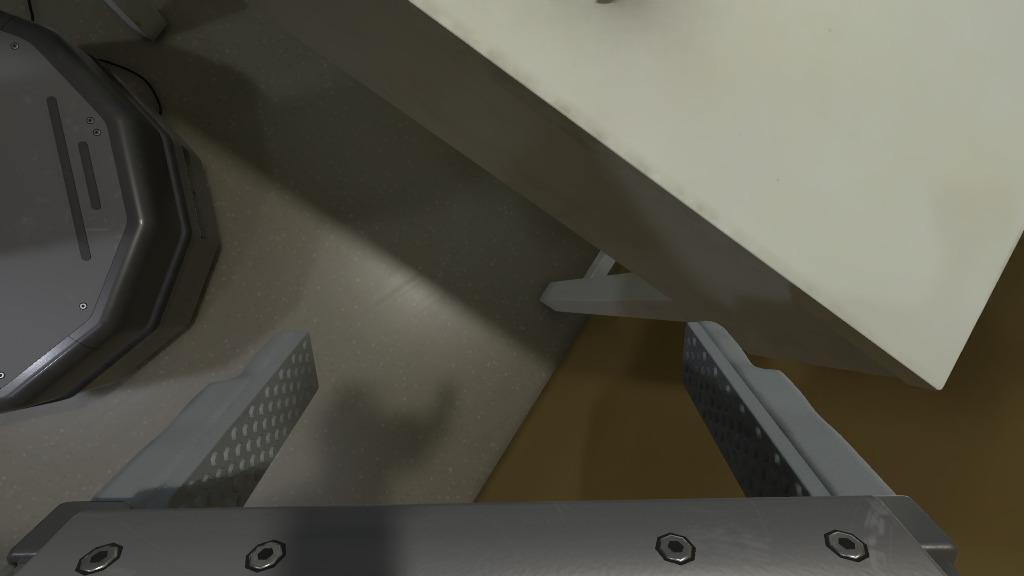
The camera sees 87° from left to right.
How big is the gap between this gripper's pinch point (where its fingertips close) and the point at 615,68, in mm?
161

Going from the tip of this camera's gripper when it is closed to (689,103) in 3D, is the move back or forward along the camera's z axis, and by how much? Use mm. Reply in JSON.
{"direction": "forward", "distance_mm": 96}

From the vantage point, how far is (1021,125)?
29.6 centimetres

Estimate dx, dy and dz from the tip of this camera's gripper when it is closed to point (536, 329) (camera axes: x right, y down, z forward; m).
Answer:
(0.050, 0.057, 0.839)

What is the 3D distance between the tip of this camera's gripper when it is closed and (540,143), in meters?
0.170

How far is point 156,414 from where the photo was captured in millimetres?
880

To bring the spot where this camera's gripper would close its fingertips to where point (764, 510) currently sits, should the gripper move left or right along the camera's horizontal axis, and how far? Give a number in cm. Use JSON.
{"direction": "right", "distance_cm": 3.8}

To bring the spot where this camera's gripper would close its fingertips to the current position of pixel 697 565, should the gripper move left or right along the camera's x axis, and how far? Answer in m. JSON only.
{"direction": "right", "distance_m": 0.026}

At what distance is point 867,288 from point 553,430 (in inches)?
24.12

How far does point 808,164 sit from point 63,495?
3.645 feet

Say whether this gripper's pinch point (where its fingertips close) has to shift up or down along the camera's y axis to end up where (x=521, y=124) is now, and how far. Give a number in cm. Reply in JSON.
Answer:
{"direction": "up", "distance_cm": 10.8}

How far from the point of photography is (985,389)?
11.93 inches

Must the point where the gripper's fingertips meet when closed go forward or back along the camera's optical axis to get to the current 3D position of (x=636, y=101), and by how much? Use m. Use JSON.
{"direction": "forward", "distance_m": 0.091}

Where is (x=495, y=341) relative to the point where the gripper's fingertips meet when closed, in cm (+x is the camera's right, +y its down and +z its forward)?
(-2.6, 7.8, 82.4)

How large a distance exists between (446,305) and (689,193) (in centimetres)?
74.6

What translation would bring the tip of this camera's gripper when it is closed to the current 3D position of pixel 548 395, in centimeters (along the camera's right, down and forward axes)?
(6.9, 17.0, 78.9)

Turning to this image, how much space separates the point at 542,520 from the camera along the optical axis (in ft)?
0.231

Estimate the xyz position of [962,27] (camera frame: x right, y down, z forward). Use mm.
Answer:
(243, -141, 290)

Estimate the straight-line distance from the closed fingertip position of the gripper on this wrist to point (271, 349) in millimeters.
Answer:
64

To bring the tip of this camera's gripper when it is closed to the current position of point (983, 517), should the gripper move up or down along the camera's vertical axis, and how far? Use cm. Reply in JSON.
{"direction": "down", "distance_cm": 9.4}
